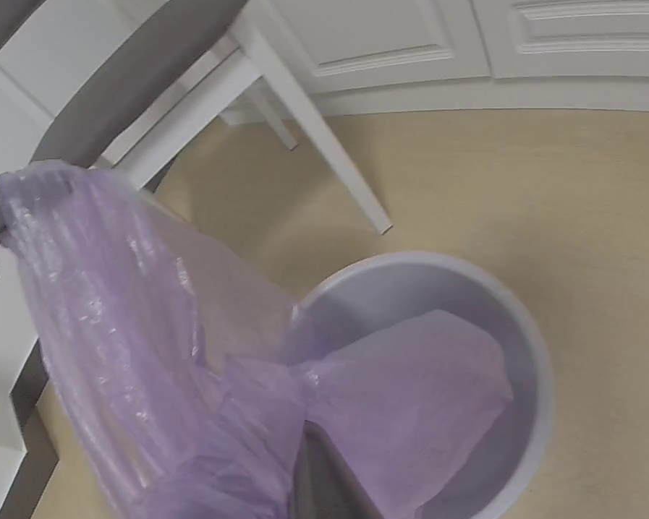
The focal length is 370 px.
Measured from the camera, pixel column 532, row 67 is 51 cm away.
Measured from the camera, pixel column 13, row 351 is 86 cm away.
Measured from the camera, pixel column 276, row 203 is 81 cm away.
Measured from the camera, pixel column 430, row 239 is 59 cm away.
